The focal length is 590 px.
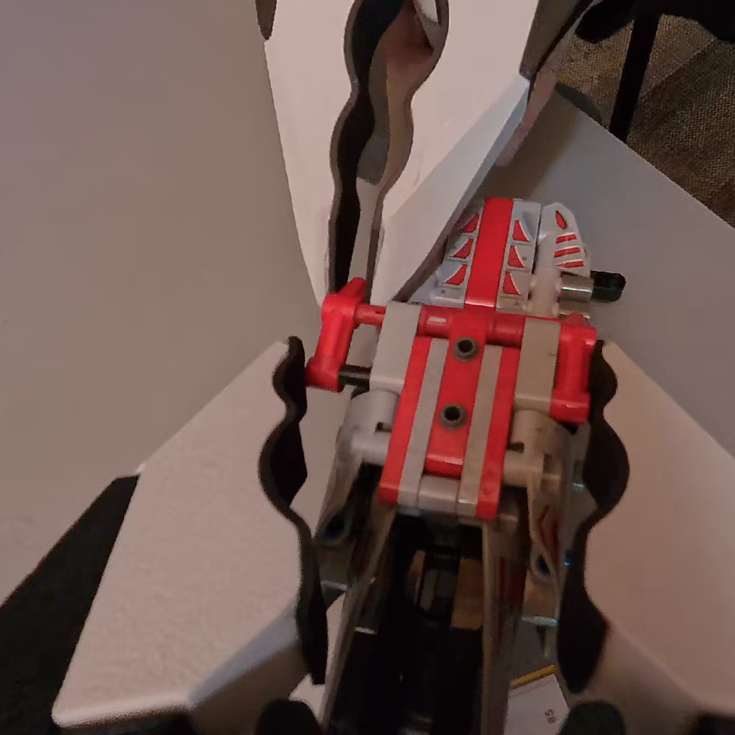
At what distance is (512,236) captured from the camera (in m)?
0.15

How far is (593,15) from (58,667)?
10.20 inches

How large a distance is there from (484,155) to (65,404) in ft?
0.65

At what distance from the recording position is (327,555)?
124mm

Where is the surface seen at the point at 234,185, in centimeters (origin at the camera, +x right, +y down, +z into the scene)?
(-5.6, -7.9, 27.8)

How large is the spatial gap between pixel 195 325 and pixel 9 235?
0.10 m

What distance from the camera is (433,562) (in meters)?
0.13

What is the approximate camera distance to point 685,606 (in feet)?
0.21

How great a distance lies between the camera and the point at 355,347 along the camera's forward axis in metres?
0.23

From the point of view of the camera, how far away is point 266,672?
0.07 m

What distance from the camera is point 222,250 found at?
26.6 centimetres

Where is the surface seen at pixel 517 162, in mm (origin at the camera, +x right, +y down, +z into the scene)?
(67, -87, 254)

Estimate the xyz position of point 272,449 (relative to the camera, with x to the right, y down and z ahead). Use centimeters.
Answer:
(-1.5, 1.5, 10.0)

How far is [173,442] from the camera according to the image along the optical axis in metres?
0.10

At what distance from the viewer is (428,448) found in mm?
119
